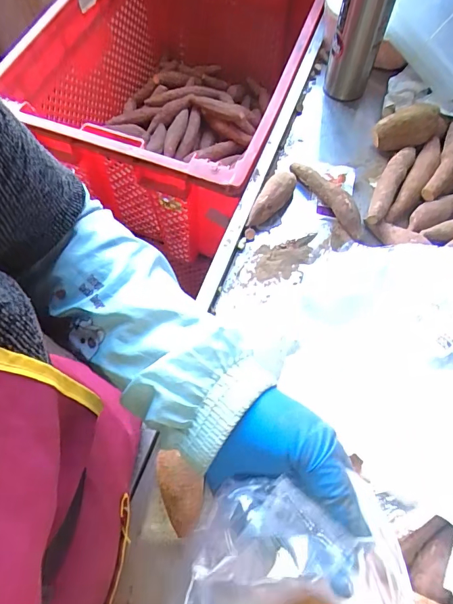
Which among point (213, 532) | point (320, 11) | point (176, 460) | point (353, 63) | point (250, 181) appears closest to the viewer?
point (213, 532)

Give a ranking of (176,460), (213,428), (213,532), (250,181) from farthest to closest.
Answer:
(250,181) → (176,460) → (213,532) → (213,428)

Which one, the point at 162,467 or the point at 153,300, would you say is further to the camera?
the point at 162,467

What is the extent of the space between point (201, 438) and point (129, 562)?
27.0cm

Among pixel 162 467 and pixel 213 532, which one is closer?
pixel 213 532

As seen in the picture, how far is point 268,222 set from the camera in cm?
60.0

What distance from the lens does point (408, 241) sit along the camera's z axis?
0.541 metres

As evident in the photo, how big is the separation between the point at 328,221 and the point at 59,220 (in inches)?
17.24

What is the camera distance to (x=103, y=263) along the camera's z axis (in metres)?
0.271

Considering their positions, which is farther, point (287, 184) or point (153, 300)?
point (287, 184)

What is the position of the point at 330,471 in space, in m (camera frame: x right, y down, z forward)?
(0.054, 0.088, 0.212)

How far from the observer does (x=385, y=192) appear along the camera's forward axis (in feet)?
1.966

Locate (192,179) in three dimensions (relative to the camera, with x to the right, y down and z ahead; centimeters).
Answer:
(-5.2, -18.7, 62.1)

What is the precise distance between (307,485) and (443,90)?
75.7 centimetres

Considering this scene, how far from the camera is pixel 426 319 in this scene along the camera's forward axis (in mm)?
467

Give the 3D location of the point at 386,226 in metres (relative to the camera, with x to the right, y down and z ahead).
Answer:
(0.224, -0.106, 0.571)

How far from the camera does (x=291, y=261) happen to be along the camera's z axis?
56.4 centimetres

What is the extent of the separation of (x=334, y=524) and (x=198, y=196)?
1.974 ft

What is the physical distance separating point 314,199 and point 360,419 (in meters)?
0.340

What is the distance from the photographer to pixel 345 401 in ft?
1.502

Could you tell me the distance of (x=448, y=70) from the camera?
0.706m

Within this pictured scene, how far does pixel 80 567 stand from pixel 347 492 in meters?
0.197

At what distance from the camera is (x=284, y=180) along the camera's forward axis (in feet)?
1.960
